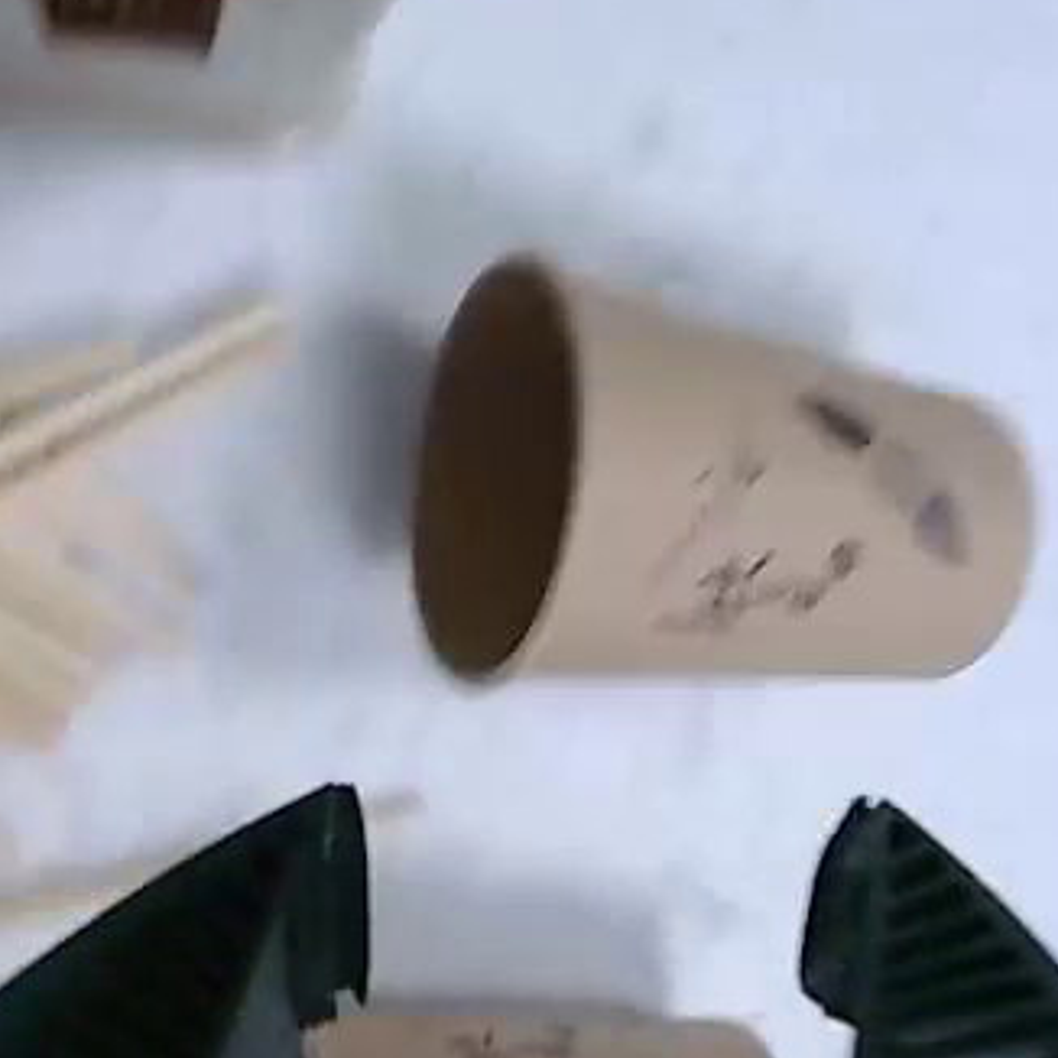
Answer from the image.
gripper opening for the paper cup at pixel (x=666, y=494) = 5.2 cm
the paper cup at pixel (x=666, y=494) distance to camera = 20.5 cm
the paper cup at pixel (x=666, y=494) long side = 9.9 cm
